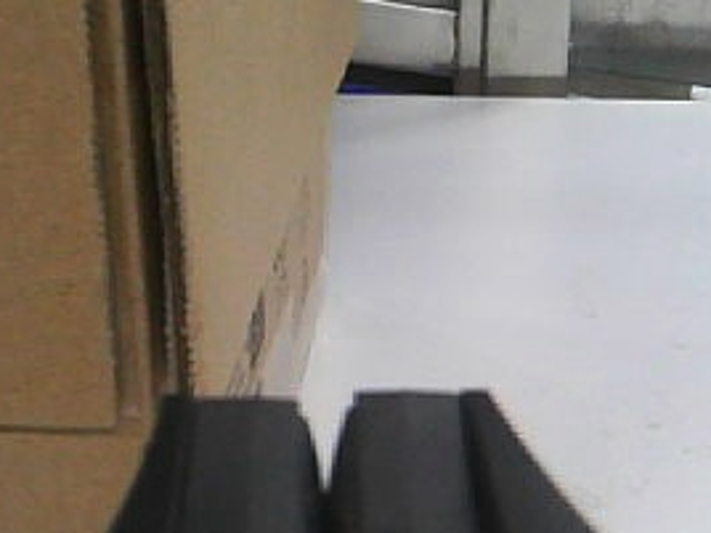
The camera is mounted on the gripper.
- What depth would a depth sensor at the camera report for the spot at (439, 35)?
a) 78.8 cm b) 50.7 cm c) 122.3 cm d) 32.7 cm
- a
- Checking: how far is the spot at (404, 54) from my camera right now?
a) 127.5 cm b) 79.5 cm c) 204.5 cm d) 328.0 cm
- b
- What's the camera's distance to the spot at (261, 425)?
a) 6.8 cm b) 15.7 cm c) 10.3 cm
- c
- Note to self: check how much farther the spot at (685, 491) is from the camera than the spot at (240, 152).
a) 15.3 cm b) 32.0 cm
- a
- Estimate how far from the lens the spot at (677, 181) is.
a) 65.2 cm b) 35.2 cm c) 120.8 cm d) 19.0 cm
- a
